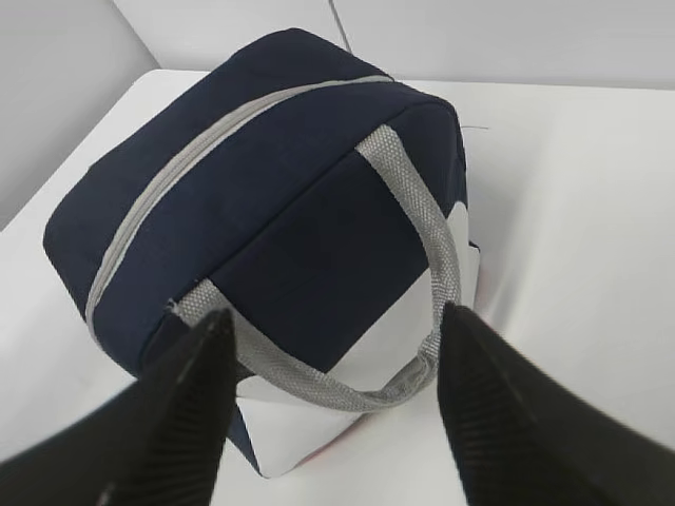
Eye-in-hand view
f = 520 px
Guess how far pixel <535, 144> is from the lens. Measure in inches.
18.0
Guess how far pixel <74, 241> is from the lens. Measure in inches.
11.3
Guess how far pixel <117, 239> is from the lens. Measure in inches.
10.3
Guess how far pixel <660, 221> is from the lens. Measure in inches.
14.7
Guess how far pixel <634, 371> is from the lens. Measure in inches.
12.7
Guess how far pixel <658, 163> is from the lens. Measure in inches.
15.8
